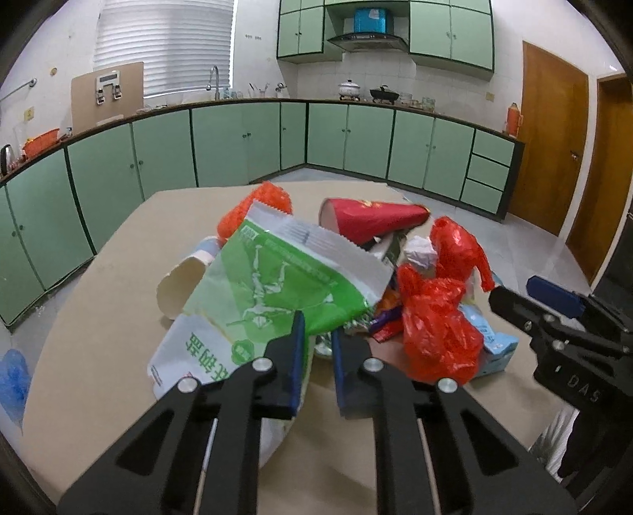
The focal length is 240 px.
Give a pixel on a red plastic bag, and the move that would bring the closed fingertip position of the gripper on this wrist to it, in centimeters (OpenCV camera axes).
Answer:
(435, 317), offset (8.3, 0.5, 2.6)

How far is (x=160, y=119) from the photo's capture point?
109.8 centimetres

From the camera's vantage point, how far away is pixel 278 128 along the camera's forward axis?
206.1 centimetres

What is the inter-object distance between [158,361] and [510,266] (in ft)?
5.71

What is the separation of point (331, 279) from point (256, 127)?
2.13m

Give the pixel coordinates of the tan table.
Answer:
(90, 317)

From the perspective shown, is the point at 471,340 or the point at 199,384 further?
the point at 471,340

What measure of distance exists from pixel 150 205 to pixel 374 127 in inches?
85.55

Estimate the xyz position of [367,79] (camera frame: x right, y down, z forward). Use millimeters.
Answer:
(571, -2131, 2240)

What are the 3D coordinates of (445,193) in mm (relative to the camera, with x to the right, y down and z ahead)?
(1182, -625, 1992)

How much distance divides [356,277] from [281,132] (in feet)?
7.83

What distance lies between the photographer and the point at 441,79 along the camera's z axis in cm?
182.2

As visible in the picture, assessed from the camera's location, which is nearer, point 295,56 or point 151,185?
point 151,185

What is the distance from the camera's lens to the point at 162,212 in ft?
1.31

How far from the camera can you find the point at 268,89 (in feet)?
7.51

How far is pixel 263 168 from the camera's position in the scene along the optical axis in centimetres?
211.2

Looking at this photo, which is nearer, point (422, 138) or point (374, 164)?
point (422, 138)

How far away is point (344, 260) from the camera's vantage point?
0.395 feet

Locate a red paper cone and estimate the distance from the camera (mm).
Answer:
[372, 218], 202 mm

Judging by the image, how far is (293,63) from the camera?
2.45 meters

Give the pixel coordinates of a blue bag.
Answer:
(14, 380)
